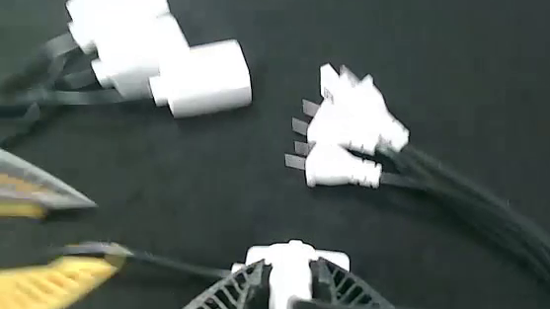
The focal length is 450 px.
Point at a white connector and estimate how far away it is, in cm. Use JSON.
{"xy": [330, 165], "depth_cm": 23.2}
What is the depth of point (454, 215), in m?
0.234
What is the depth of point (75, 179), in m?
0.242
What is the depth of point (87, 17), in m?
0.250
